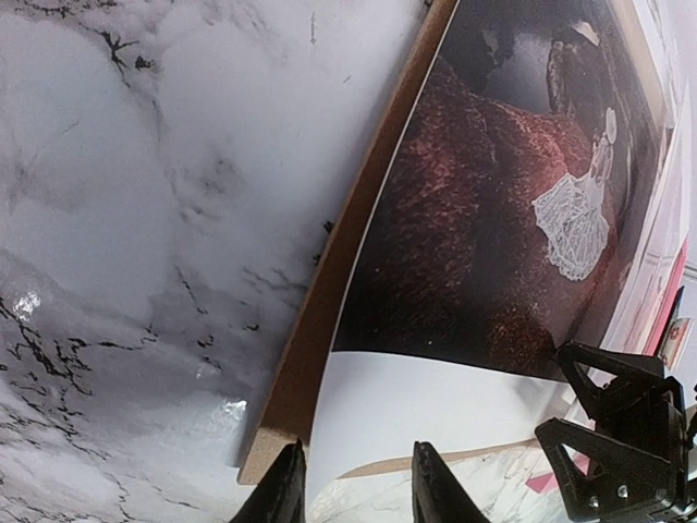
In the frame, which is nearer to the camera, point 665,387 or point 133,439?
point 133,439

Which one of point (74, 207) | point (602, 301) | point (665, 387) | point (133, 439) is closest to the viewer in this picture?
point (74, 207)

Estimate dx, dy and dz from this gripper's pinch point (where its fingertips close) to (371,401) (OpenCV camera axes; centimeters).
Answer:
(0.5, -0.4, 3.6)

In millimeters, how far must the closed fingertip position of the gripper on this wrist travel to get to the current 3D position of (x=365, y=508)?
88

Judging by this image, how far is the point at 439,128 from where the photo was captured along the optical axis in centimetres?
11.1

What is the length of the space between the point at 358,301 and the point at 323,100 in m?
0.060

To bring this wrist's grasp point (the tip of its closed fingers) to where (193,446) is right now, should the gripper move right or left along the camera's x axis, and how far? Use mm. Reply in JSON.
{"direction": "left", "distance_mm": 51}

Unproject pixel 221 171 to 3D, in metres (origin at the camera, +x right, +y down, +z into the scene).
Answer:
(-0.032, -0.023, 0.082)

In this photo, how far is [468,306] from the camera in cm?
14.6

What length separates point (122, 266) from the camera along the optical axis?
0.075m

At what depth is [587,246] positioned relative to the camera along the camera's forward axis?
0.197m

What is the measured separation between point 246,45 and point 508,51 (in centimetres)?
10.2

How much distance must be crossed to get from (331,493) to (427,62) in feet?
0.549

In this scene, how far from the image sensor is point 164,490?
9.4cm

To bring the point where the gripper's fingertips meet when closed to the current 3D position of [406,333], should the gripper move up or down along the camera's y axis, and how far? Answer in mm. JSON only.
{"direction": "up", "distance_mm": 30}

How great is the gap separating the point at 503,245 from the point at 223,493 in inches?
5.75

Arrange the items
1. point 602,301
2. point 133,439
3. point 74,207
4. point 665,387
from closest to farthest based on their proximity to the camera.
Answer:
point 74,207 → point 133,439 → point 665,387 → point 602,301

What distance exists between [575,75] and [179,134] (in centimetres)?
18.6

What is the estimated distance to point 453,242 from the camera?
129 mm

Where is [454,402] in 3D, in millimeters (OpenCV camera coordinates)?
(47, 63, 163)

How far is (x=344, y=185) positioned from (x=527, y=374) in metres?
0.168

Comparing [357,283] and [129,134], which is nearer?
[129,134]

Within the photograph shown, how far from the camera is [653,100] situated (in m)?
0.236

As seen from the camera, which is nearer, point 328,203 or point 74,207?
point 74,207

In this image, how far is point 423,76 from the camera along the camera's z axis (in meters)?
0.103

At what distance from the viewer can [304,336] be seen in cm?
10.7

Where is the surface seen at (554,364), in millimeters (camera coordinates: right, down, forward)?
(136, 65, 220)
